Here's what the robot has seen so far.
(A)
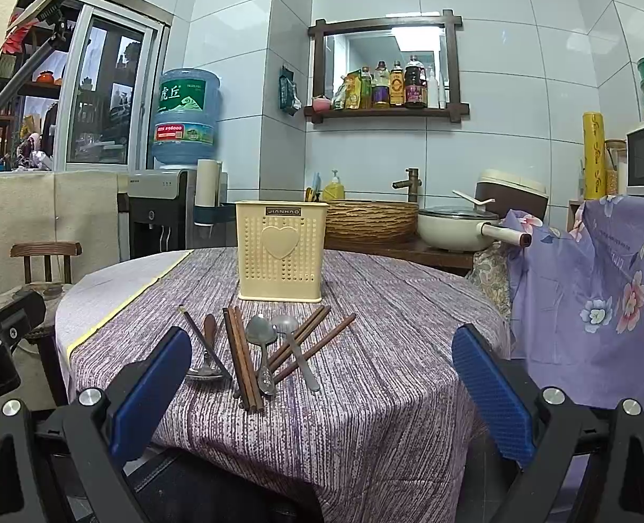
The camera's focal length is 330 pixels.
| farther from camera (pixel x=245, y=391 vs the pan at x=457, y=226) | the pan at x=457, y=226 |
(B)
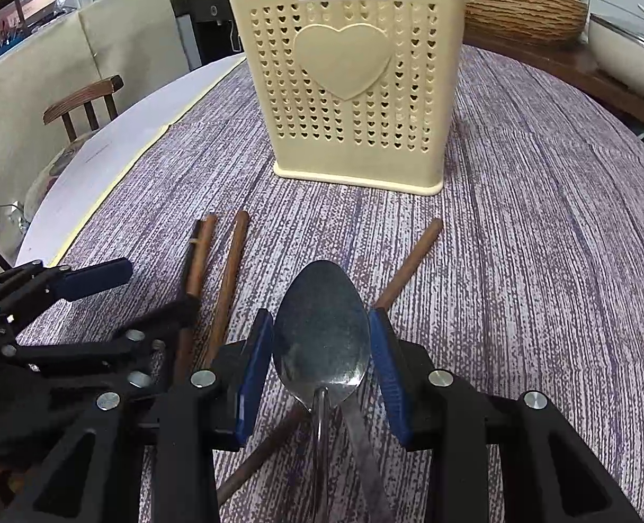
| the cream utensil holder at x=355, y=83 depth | 171 mm |
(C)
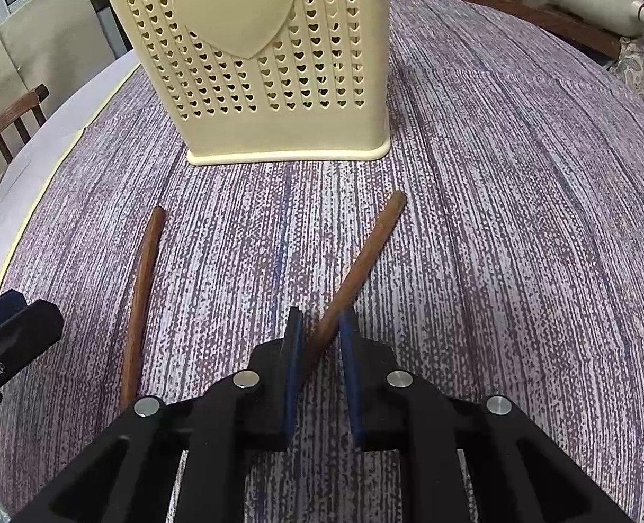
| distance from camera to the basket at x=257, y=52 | 127 mm |
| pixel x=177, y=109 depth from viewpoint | 161 mm |
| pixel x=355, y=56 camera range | 126 mm |
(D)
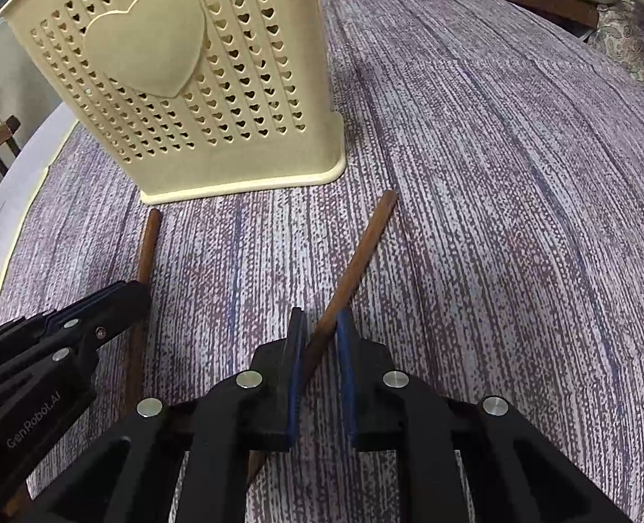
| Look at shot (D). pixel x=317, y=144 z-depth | 149 mm |
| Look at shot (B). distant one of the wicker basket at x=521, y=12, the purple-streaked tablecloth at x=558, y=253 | the wicker basket |
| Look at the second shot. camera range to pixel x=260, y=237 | 213 mm |
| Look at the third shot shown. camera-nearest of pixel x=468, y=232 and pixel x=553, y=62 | pixel x=468, y=232 |
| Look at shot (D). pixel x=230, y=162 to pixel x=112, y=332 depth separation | 42 mm |
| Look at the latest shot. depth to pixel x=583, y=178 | 142 mm |
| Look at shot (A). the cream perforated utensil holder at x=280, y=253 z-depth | 495 mm |
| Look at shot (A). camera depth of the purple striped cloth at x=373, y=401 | 260 mm |
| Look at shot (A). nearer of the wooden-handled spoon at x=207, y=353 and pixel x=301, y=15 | the wooden-handled spoon at x=207, y=353 |
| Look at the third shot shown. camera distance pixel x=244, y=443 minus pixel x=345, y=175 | -108 mm |
